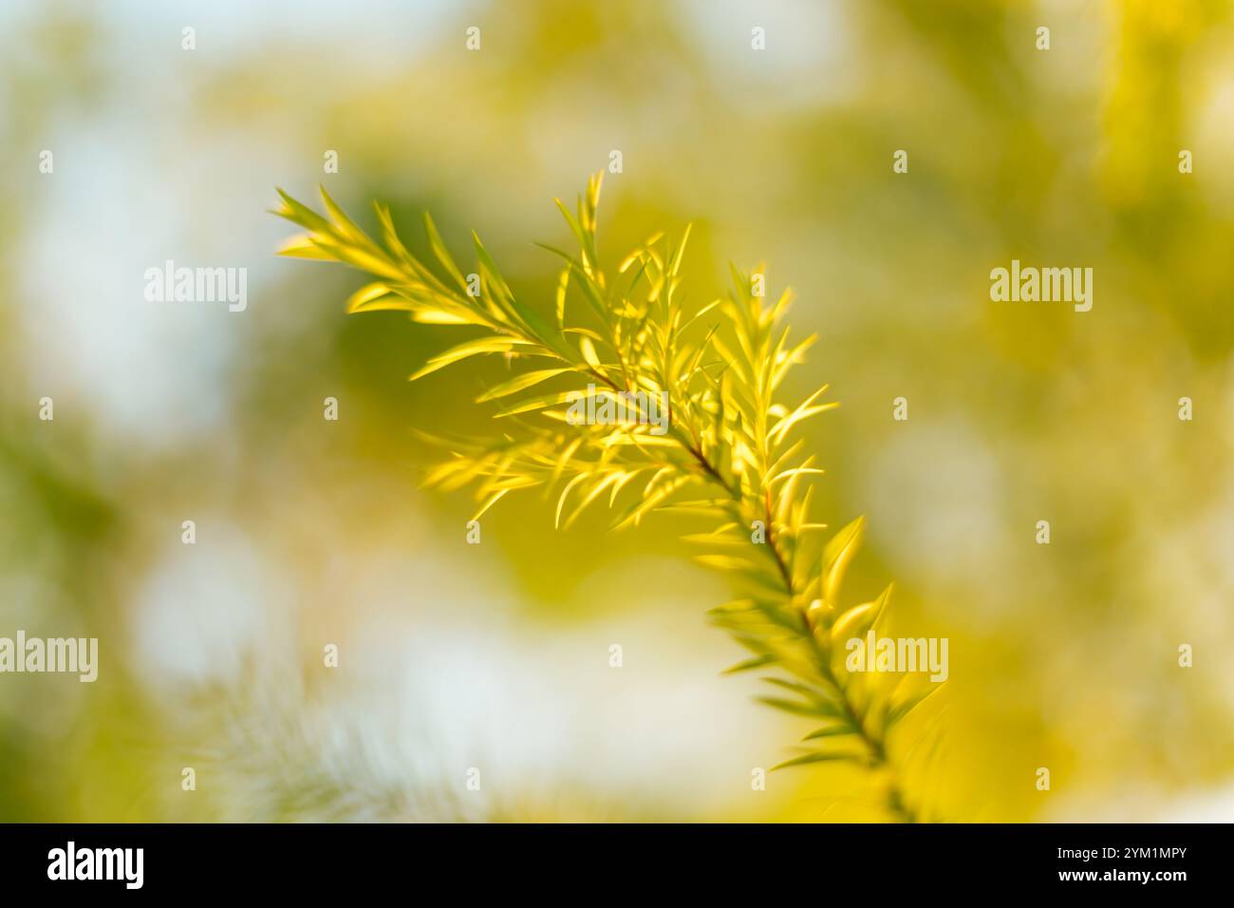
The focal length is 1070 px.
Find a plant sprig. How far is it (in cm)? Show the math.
Location: (645, 466)
Edges: (280, 194), (917, 703)
Span in the image = √((917 − 280)² + (703 − 194)²) = 815 px
Real span ≈ 15.0 cm
Depth = focal length × real span ÷ span in the image = 1070 × 15.0 ÷ 815 = 19.7 cm
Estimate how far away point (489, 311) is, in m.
0.184
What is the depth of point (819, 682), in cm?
19.4
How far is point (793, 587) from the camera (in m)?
0.194
